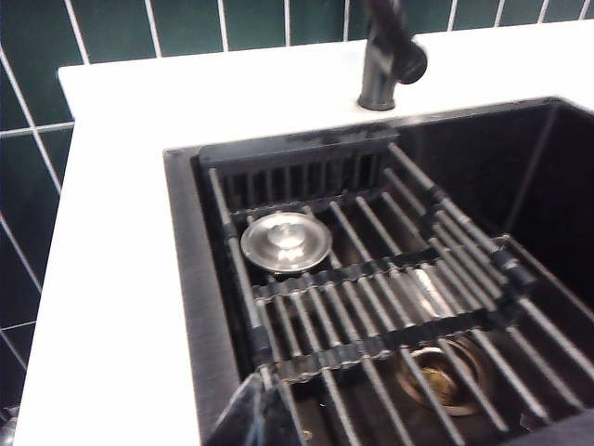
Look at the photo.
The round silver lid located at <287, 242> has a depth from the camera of 39 cm.
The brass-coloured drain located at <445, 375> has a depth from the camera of 48 cm.
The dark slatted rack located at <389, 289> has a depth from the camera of 37 cm.
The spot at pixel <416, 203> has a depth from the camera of 42 cm.
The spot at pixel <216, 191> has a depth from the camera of 38 cm.
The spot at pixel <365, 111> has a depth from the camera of 51 cm.
